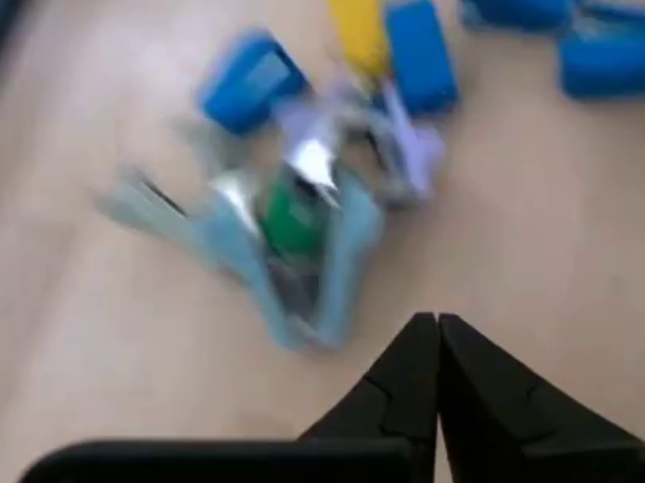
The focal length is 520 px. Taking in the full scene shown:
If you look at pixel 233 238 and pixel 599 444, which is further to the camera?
pixel 233 238

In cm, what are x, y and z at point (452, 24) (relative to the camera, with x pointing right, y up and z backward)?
(4.7, 7.9, -18.3)

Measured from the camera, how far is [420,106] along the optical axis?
0.552ft

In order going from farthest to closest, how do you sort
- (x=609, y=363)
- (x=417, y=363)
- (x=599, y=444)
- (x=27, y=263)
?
(x=27, y=263) > (x=609, y=363) > (x=417, y=363) > (x=599, y=444)

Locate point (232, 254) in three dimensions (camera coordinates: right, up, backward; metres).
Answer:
(-0.028, -0.004, -0.167)

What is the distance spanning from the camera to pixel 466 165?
0.166m

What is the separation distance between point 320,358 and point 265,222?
1.85 inches

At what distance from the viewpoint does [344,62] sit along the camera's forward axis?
0.196 meters

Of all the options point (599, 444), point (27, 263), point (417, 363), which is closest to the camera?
point (599, 444)

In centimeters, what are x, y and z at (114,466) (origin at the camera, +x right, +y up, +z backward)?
(-1.4, -1.5, -3.6)

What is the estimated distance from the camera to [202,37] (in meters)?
0.228

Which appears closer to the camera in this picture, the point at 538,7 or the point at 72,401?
the point at 538,7

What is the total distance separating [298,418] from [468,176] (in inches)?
3.74

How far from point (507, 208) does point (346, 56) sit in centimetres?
7.5

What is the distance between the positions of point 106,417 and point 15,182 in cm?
11.8

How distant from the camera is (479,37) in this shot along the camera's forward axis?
178mm

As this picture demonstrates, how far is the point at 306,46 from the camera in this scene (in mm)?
206

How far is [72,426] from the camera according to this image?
195 mm

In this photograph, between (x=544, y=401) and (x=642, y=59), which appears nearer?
(x=544, y=401)

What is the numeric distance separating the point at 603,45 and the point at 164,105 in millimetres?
168

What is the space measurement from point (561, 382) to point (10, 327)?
20.8cm

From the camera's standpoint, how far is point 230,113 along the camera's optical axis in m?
0.192

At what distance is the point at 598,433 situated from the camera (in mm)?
56
